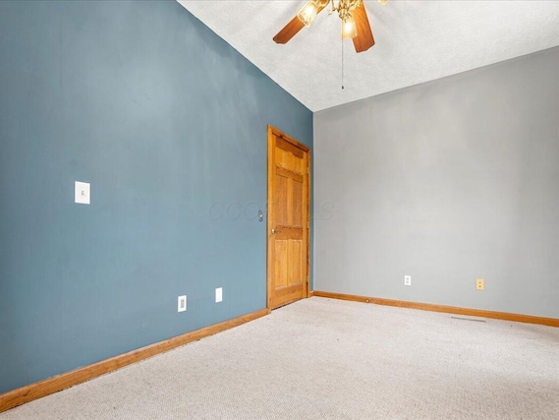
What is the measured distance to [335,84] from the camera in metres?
3.50

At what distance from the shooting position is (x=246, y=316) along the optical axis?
2.85 m

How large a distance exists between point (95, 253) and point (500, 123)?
12.3 feet

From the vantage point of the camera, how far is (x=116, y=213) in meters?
1.85

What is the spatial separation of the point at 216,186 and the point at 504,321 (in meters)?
3.02

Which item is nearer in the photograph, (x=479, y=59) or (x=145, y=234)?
(x=145, y=234)

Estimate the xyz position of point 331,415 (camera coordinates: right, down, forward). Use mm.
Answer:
(233, 928, 1382)

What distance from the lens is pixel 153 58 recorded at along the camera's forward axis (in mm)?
2098

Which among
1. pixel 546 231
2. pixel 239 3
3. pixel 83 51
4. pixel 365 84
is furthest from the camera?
pixel 365 84

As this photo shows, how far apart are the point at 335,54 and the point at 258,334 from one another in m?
2.63

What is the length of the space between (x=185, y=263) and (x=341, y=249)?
2251 millimetres

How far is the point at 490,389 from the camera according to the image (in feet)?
5.46

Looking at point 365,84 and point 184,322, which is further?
point 365,84

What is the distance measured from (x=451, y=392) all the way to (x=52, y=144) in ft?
8.06

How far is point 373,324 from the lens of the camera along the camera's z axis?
2830 mm

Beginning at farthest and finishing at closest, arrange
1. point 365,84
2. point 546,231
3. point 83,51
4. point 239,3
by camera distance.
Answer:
point 365,84 > point 546,231 > point 239,3 > point 83,51

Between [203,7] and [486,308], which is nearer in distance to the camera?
[203,7]

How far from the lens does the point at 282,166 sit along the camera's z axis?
357 centimetres

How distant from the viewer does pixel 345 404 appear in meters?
1.47

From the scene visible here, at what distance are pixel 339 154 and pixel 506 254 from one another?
2.09m

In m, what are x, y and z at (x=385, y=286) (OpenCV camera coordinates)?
(1.25, 0.91, 3.64)

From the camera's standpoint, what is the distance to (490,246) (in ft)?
10.2

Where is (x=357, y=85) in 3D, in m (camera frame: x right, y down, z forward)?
(0.89, -1.44, 3.54)
